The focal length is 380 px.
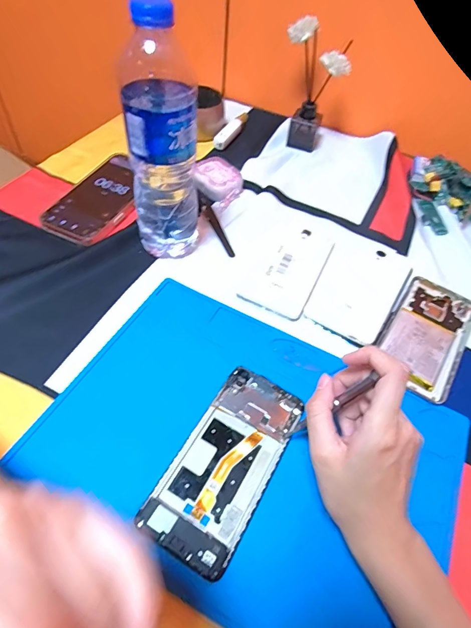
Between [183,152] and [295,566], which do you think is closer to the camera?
[295,566]

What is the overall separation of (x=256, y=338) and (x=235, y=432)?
0.10 meters

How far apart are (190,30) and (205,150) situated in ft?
0.65

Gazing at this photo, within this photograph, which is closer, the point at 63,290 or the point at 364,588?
the point at 364,588

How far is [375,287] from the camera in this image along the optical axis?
426mm

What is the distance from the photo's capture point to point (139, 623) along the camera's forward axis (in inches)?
4.83

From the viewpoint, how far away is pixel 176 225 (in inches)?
16.03

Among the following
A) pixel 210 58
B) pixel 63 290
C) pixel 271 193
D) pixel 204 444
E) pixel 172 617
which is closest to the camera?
pixel 172 617

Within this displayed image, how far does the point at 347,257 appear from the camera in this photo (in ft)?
1.47

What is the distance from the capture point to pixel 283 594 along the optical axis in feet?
0.84

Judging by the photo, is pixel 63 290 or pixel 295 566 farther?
pixel 63 290

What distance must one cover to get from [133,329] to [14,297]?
12.3cm

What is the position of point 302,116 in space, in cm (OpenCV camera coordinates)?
(10.2, -30.2, 58.5)

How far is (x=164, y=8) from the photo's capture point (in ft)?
0.89

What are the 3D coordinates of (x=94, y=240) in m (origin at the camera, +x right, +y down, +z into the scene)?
(-0.159, -0.083, 0.432)

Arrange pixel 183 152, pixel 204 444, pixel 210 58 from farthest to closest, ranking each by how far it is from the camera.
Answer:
pixel 210 58, pixel 183 152, pixel 204 444

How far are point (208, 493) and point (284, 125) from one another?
578 mm

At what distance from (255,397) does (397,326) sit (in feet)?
0.57

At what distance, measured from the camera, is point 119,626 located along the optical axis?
11.7 centimetres

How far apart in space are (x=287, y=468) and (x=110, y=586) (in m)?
0.20

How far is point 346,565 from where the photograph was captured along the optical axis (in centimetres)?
26.5

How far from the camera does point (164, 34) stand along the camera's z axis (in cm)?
58.8

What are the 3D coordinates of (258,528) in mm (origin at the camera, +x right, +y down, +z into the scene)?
(17, 155, 276)
